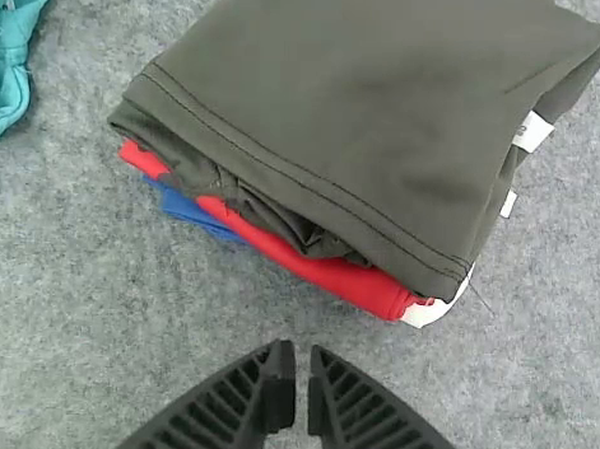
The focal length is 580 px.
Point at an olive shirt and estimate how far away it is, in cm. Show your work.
Location: (372, 101)
Edge pixels: (219, 1), (512, 180)
Size in pixels = √((512 - 219)² + (180 - 1)²) = 343 px
True size ≈ 14.2 cm
Depth = focal length · true size / size in pixels = 580 · 14.2 / 343 = 24.0 cm
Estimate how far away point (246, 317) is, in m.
0.28
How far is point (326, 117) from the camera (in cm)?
23.4
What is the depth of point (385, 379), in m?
0.29
